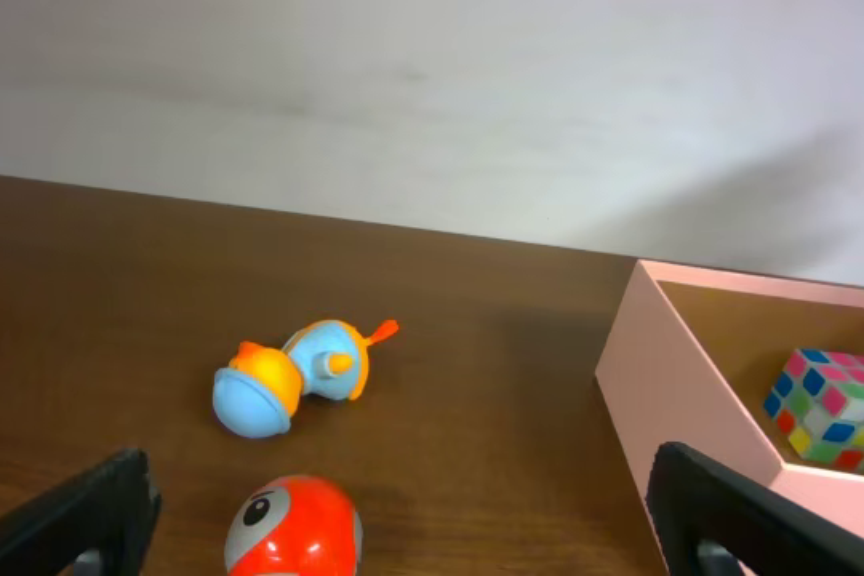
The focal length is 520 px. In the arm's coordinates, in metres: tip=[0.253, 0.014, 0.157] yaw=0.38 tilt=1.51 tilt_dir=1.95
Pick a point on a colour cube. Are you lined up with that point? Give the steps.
Colour cube: at (842, 407)
Where the gripper would land, going straight down: below the image
Error right in the image ~ 0.287 m
Error up in the image ~ 0.180 m
Image right, in the arm's axes = (cos(yaw), sin(yaw)) = (cos(0.38), sin(0.38)) = (0.929, 0.371)
Image up, in the arm's axes = (-sin(yaw), cos(yaw)) = (-0.371, 0.929)
Move = error right * image right + error up * image up = 0.287 * (0.929, 0.371) + 0.180 * (-0.371, 0.929) = (0.200, 0.274) m
New position = tip + move = (0.253, 0.014) + (0.200, 0.274) = (0.453, 0.288) m
Distance to move = sqrt(0.200**2 + 0.274**2) = 0.339 m
Lined up (within 0.02 m)? 0.339 >= 0.02, so no
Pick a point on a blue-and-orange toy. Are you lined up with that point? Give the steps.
Blue-and-orange toy: at (319, 367)
Where the gripper would land, going straight down: below the image
Error right in the image ~ -0.040 m
Error up in the image ~ 0.196 m
Image right, in the arm's axes = (cos(yaw), sin(yaw)) = (cos(0.38), sin(0.38)) = (0.929, 0.371)
Image up, in the arm's axes = (-sin(yaw), cos(yaw)) = (-0.371, 0.929)
Move = error right * image right + error up * image up = -0.040 * (0.929, 0.371) + 0.196 * (-0.371, 0.929) = (-0.110, 0.167) m
New position = tip + move = (0.253, 0.014) + (-0.110, 0.167) = (0.143, 0.181) m
Distance to move = sqrt((-0.110)**2 + 0.167**2) = 0.200 m
Lined up (within 0.02 m)? 0.200 >= 0.02, so no
